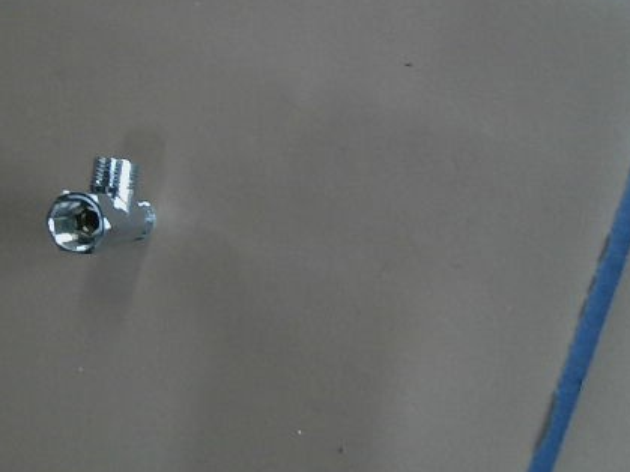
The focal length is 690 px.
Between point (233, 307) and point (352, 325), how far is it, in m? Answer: Around 0.06m
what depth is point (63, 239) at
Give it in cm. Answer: Around 28cm
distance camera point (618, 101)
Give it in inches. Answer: Around 12in
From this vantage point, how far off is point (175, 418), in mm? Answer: Around 334mm
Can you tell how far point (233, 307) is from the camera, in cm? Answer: Around 33cm
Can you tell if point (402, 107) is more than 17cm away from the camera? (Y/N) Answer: Y
